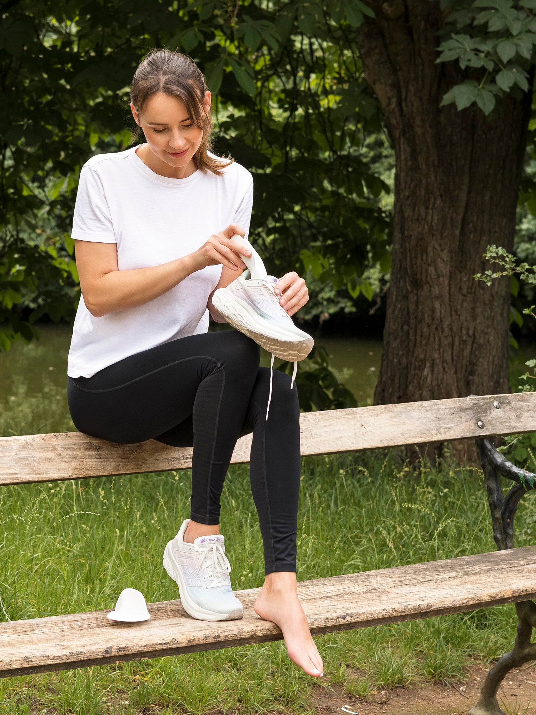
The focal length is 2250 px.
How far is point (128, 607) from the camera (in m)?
3.911
